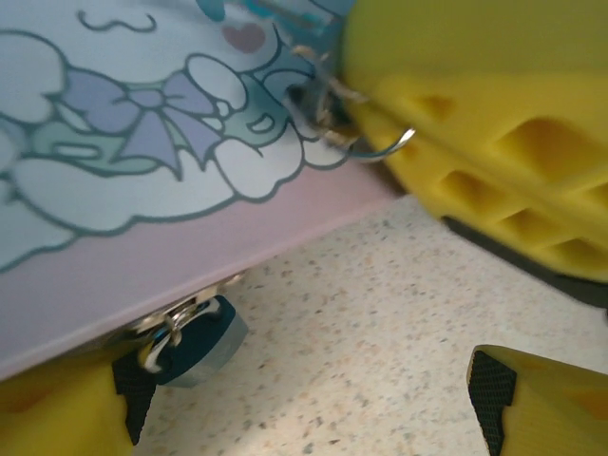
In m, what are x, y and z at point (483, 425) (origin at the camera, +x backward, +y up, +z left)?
(-0.088, -0.048, -0.043)

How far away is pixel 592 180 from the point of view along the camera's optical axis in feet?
0.145

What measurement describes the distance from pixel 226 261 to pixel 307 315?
10.1 cm

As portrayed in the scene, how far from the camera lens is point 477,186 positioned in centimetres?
6.4

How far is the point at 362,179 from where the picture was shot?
6.9cm

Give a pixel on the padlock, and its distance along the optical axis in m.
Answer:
[196, 337], 0.094 m

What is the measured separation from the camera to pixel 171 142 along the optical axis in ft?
0.172

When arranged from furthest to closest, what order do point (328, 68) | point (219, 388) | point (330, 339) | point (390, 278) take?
point (390, 278), point (330, 339), point (219, 388), point (328, 68)

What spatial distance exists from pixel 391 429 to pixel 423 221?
0.365 feet

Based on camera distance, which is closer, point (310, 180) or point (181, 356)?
point (310, 180)

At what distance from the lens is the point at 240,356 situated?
0.127 metres

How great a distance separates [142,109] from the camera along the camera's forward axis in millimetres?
51

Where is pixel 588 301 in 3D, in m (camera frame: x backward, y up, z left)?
(-0.071, -0.014, -0.056)

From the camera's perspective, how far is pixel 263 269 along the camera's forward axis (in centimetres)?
14.3

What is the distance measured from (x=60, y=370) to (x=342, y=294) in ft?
0.360

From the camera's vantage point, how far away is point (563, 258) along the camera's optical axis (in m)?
0.064

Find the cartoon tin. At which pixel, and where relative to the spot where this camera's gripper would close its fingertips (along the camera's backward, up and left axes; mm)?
(142, 142), offset (43, 46, 23)

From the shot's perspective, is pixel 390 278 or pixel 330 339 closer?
pixel 330 339

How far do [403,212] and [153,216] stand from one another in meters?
0.174
